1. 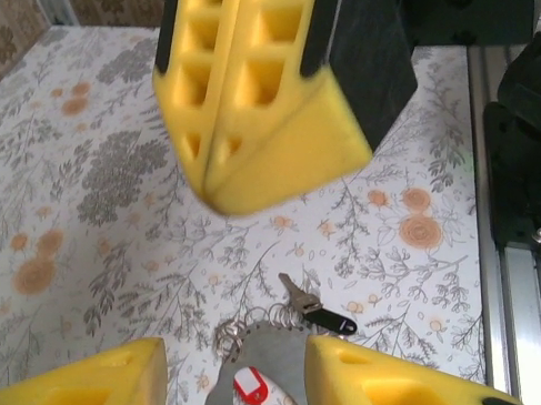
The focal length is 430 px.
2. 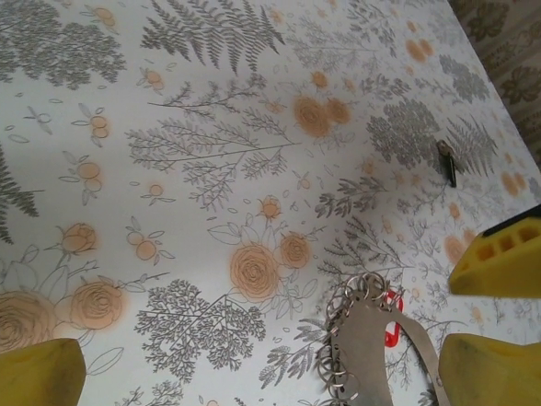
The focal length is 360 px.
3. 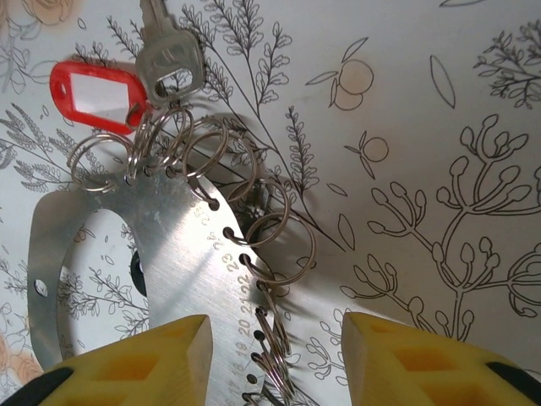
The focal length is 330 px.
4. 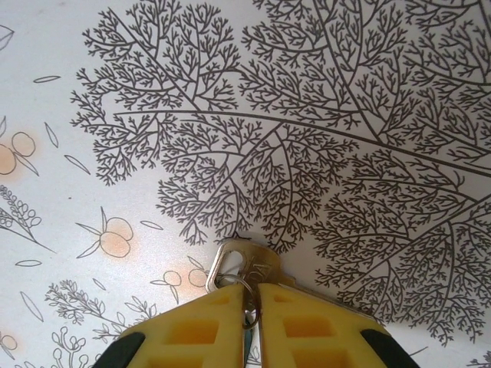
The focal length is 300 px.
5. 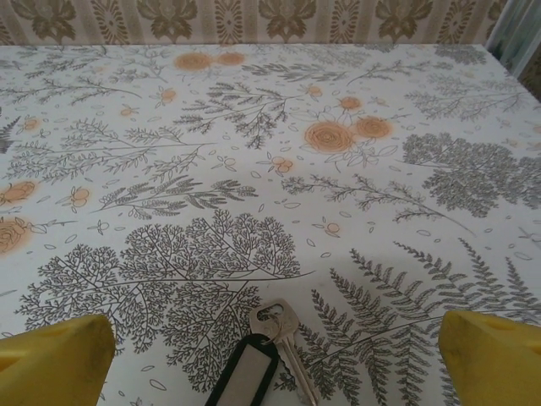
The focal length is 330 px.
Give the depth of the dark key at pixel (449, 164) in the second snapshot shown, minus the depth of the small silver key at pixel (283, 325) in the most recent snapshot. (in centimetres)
27.3 centimetres
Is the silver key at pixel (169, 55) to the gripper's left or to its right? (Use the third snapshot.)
left
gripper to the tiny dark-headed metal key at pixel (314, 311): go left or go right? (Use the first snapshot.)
right
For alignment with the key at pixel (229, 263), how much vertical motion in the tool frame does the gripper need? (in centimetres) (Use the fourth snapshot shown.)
0.8 centimetres up
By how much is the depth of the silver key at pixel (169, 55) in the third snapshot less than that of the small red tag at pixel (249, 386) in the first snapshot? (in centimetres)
24.4 centimetres
